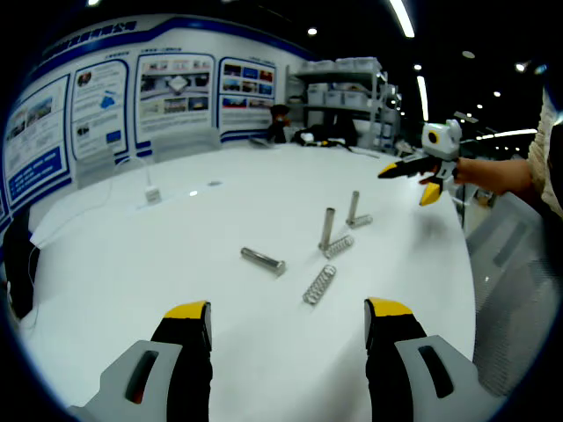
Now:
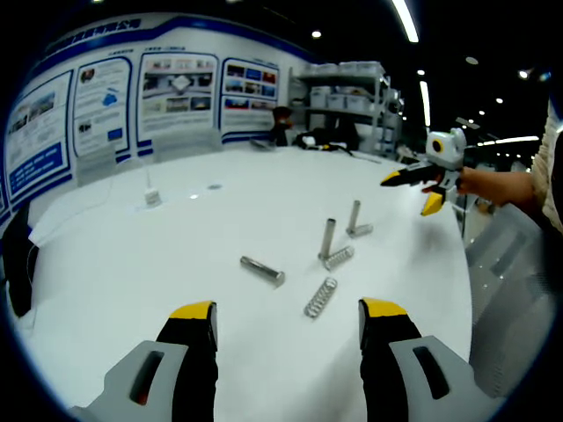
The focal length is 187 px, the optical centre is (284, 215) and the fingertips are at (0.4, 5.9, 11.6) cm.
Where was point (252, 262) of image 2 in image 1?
[253, 253]
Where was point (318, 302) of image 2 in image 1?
[317, 289]
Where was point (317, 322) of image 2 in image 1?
[316, 309]
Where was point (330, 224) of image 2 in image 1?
[329, 213]
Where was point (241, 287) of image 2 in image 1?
[241, 278]
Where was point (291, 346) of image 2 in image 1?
[291, 335]
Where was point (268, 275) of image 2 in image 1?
[269, 265]
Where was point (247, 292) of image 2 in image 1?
[247, 282]
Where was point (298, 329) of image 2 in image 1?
[298, 317]
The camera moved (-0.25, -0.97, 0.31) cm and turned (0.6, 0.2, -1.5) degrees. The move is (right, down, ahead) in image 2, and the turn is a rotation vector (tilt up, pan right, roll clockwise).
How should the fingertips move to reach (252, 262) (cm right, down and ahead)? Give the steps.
In image 1: (253, 253)
Lens distortion: small
Corrected for the turn = (253, 253) rotated by (-0.6, -0.2, 1.5) degrees = (251, 254)
Parallax in y = 254 − 262 = -8 px, too small to triangulate
Depth by eye ≈ 21.1 cm
Right of the camera ≈ -3.6 cm
Down from the camera ≈ 5.5 cm
From the fingertips = (right, down, depth) − fingertips = (-3.6, 5.5, 21.1) − (0.4, 5.9, 11.6) = (-4.0, -0.4, 9.5) cm
Is that point where the fingertips would close? no
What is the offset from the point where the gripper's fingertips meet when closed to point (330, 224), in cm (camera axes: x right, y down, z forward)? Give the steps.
In image 1: (329, 213)
Lens distortion: small
Corrected for the turn = (329, 213) rotated by (-0.6, -0.2, 1.5) degrees = (328, 216)
Parallax in y = 216 − 224 = -8 px, too small to triangulate
Depth by eye ≈ 21.7 cm
Right of the camera ≈ 5.5 cm
Down from the camera ≈ 1.1 cm
From the fingertips = (right, down, depth) − fingertips = (5.5, 1.1, 21.7) − (0.4, 5.9, 11.6) = (5.1, -4.8, 10.1) cm
Is that point where the fingertips would close? no
